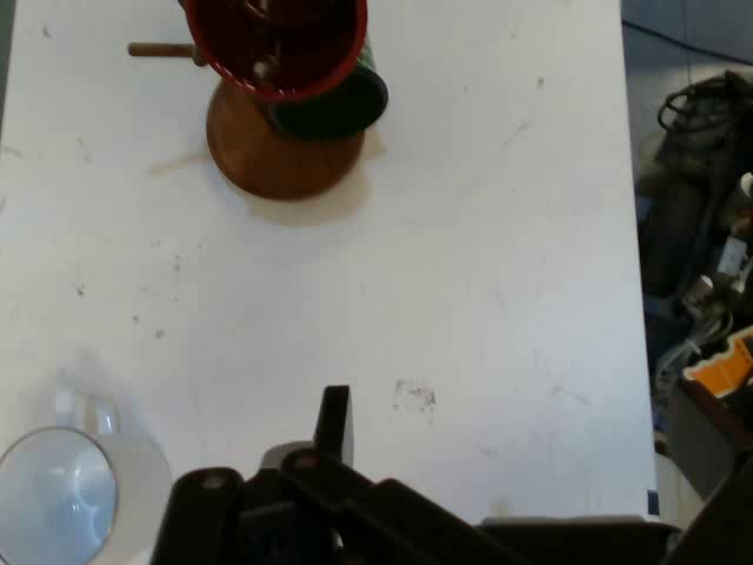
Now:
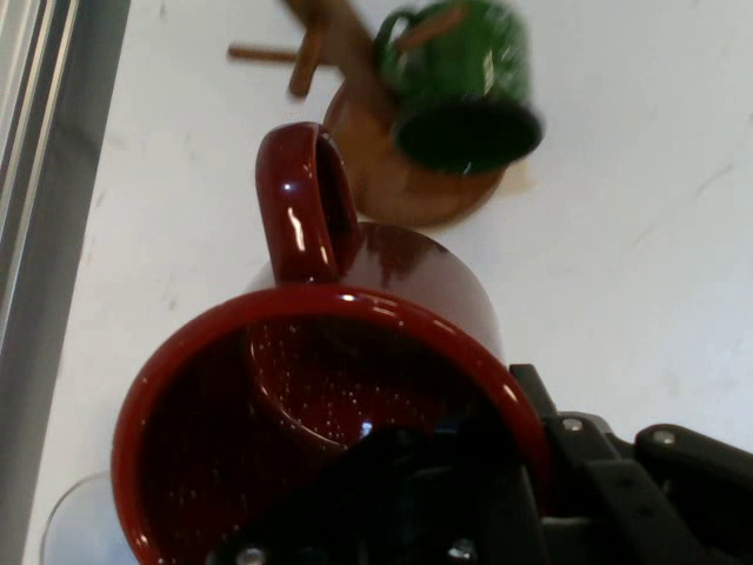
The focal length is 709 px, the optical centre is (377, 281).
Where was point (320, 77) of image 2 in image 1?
[198, 80]
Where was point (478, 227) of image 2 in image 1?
[347, 190]
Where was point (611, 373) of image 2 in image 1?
[461, 289]
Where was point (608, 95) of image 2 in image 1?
[436, 77]
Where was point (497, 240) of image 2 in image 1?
[363, 198]
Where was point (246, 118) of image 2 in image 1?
[135, 119]
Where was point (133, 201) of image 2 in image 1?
[35, 202]
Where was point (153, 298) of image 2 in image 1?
[64, 284]
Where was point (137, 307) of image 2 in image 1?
[49, 295]
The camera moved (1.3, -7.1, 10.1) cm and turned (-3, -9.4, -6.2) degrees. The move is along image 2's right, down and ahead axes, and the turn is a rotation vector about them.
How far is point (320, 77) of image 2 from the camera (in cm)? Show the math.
In image 1: (198, 80)
Lens distortion: small
Corrected for the turn = (198, 80) rotated by (3, 9.4, 6.2) degrees = (340, 33)
Shift in y = 33 − 77 = -44 px
Pixels from centre = 33 − 281 = -248 px
Depth = (focal length × move down − pixels from centre × move ahead) / shift = (709 × (-7.1) − (-248) × 10.1) / (-44) = (-5033.9 − (-2504.8)) / (-44) = -2529.1 / (-44) = 57.5 cm
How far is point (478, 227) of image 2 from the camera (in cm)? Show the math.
In image 1: (347, 190)
Lens distortion: small
Corrected for the turn = (347, 190) rotated by (3, 9.4, 6.2) degrees = (476, 155)
Shift in y = 155 − 227 = -72 px
Pixels from centre = 155 − 281 = -126 px
Depth = (focal length × move down − pixels from centre × move ahead) / shift = (709 × (-7.1) − (-126) × 10.1) / (-72) = (-5033.9 − (-1272.6)) / (-72) = -3761.3 / (-72) = 52.2 cm
